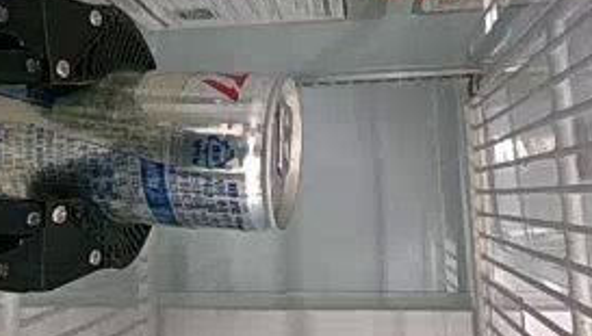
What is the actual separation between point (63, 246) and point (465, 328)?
332mm

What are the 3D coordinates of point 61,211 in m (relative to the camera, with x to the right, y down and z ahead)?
(-0.063, 0.012, 0.128)

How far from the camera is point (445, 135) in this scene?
1.291 ft

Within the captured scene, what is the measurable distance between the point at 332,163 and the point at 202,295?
16.3 cm

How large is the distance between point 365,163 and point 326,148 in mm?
36

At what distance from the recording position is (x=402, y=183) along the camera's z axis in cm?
40.0

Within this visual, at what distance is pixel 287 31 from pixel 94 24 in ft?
0.493

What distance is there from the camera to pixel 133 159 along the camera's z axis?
0.454 feet

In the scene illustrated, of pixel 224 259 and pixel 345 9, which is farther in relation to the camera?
pixel 224 259

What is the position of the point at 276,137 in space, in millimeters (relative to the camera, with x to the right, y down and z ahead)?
(-6, -9, 140)

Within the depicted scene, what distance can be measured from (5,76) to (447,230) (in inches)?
13.81

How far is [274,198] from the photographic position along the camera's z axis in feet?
0.469

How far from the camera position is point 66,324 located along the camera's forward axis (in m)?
0.336

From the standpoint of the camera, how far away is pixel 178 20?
0.843 ft

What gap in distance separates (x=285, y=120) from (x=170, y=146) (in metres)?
0.036

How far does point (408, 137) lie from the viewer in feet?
1.306

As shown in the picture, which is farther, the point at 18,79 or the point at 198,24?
the point at 198,24

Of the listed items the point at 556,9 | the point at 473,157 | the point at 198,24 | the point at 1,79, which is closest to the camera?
the point at 1,79

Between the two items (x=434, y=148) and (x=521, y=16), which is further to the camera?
(x=434, y=148)

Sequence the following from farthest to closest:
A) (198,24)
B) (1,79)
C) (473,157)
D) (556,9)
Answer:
(473,157) → (198,24) → (556,9) → (1,79)

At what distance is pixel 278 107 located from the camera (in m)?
0.140

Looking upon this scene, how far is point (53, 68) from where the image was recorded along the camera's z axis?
5.02 inches

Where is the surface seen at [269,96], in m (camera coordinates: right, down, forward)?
(-0.008, -0.021, 0.139)
